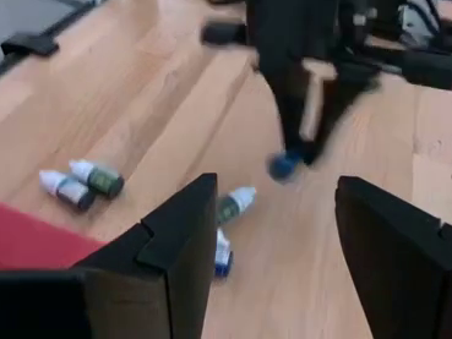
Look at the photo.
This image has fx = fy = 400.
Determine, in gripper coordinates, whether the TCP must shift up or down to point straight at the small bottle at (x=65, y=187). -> You'd move down.
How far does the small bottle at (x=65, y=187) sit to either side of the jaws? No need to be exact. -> About 14 cm to the left, I think.
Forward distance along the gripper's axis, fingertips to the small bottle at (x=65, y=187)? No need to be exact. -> 17 cm.
